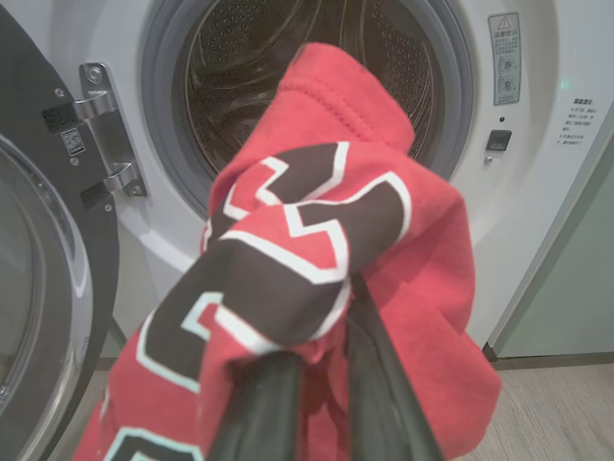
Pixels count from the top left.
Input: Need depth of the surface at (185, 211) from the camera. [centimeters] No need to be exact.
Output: 40 centimeters
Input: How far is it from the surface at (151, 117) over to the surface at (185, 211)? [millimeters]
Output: 117 millimeters
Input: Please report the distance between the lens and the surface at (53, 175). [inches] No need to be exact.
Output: 11 inches
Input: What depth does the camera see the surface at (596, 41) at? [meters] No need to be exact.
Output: 0.24 meters
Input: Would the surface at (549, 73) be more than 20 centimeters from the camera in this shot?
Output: Yes
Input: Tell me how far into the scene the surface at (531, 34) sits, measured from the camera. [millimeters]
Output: 258 millimeters
